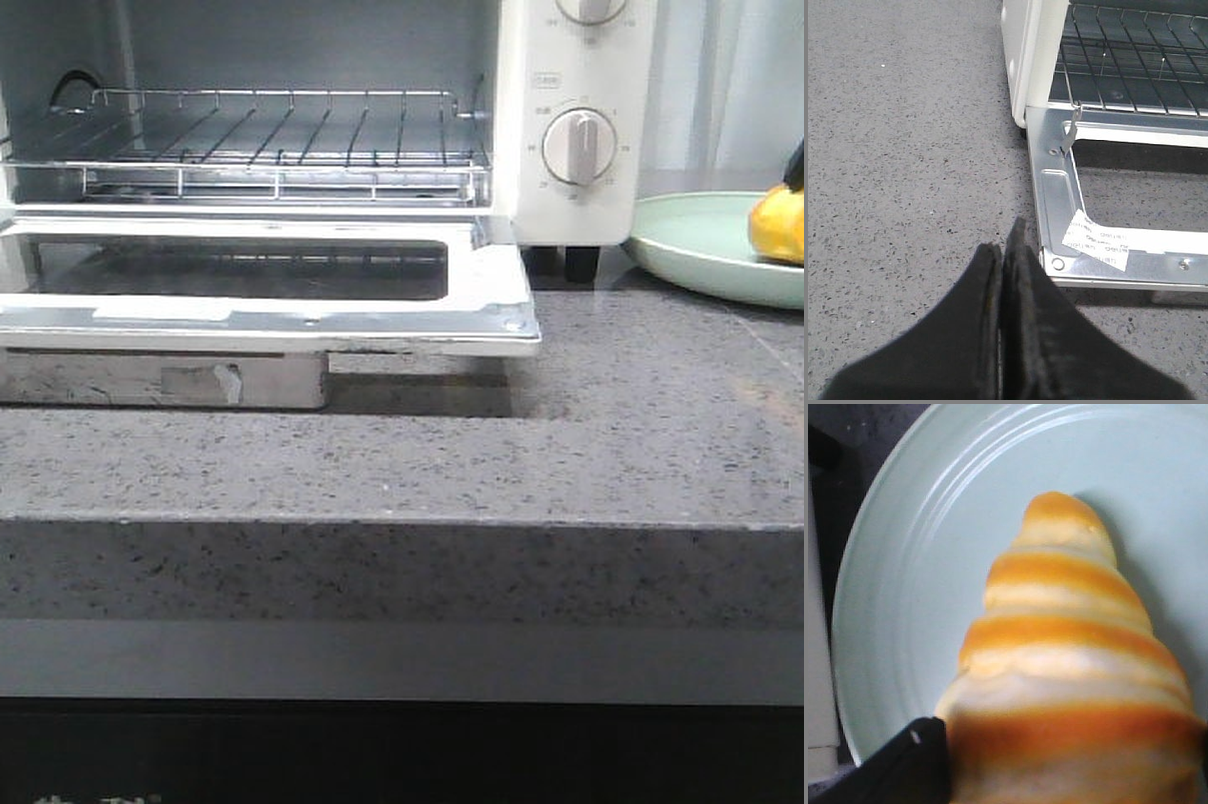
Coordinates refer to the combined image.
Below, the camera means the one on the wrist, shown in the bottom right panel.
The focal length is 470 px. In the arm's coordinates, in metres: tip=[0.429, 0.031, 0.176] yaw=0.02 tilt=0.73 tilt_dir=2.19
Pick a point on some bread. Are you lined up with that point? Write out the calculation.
Bread: pixel (1073, 718)
Where the gripper would land if lowered straight down: (1077, 750)
Offset right in the picture ≈ 0.004 m
Offset up in the picture ≈ 0.007 m
Picture right, in the arm's axes = (cos(yaw), sin(yaw)) = (cos(0.02), sin(0.02)) = (1.000, 0.020)
Picture up, in the arm's axes = (-sin(yaw), cos(yaw)) = (-0.020, 1.000)
Move = offset right × picture right + offset up × picture up = 0.004 × (1.000, 0.020) + 0.007 × (-0.020, 1.000) = (0.004, 0.007) m
Target = tip + move = (0.429, 0.031) + (0.004, 0.007) = (0.433, 0.038) m
Length of the move = √(0.004² + 0.007²) = 0.008 m
Lined up (within 0.02 m)? 0.008 < 0.02, so yes
